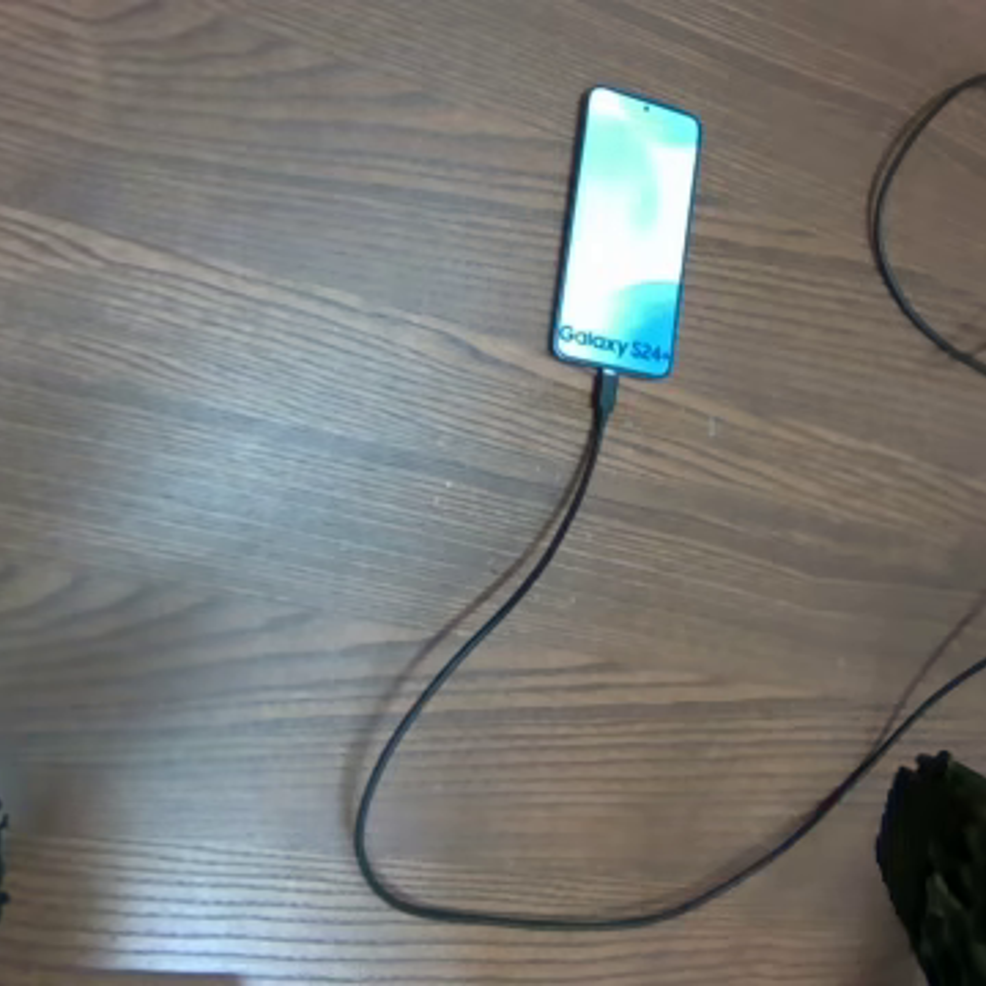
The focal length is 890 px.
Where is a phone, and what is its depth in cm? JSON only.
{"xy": [620, 299], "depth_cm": 49.8}
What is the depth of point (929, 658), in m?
0.583
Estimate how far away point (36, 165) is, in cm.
41.2
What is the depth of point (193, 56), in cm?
43.4
